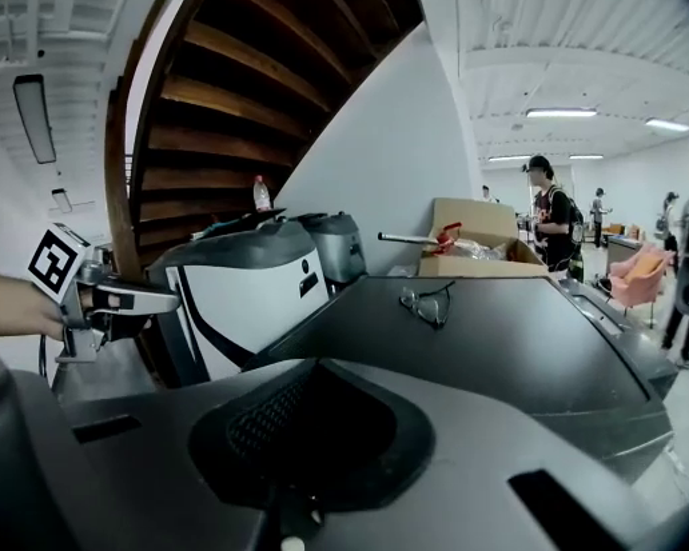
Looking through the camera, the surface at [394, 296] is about 52 centimetres away.
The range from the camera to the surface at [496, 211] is 118 centimetres.
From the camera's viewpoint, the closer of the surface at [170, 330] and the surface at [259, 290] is the surface at [259, 290].
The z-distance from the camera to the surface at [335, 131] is 140 centimetres.
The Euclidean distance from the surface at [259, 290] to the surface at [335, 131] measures 151 centimetres.
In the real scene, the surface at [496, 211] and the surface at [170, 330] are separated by 192 centimetres, point to point.
